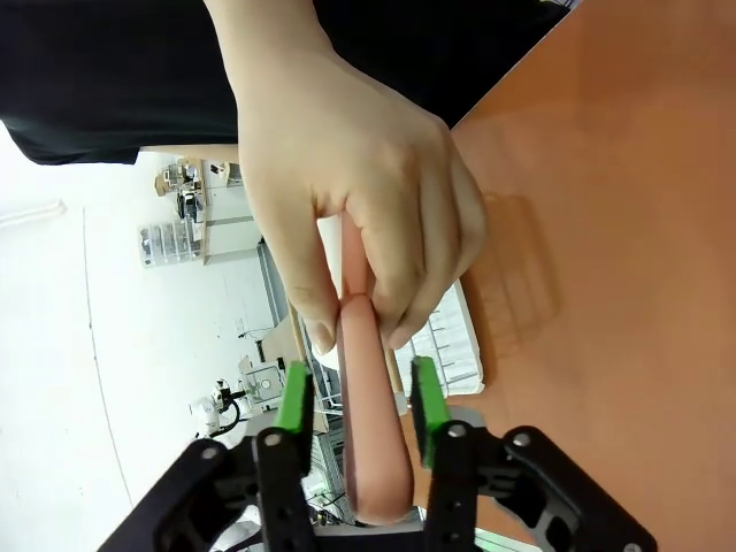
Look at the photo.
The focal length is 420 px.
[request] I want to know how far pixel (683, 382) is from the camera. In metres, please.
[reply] 0.288
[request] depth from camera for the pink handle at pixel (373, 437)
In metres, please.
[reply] 0.118
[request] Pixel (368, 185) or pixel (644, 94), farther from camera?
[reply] pixel (644, 94)
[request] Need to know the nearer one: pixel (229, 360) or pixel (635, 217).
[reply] pixel (635, 217)
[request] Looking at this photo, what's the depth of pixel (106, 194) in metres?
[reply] 4.852
